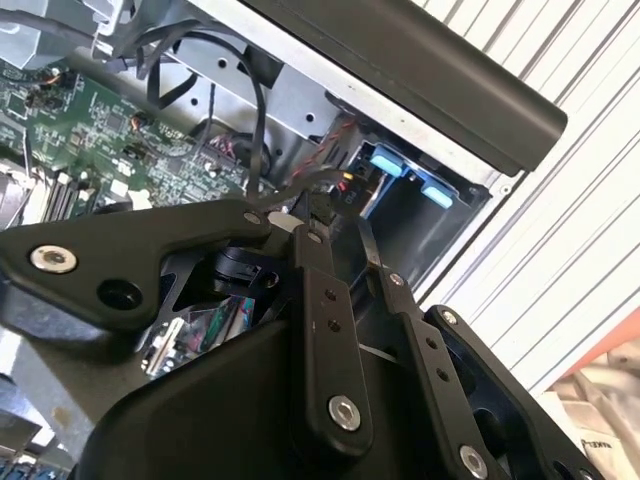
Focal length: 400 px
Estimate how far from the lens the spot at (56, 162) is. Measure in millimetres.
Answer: ~341 millimetres
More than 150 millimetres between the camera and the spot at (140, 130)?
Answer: yes
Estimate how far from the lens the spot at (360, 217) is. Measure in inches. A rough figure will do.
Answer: ~6 inches
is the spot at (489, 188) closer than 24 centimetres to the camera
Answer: yes
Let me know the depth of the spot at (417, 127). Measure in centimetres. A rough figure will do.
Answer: ~18 centimetres
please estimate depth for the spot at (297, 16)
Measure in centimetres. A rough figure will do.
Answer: ~16 centimetres
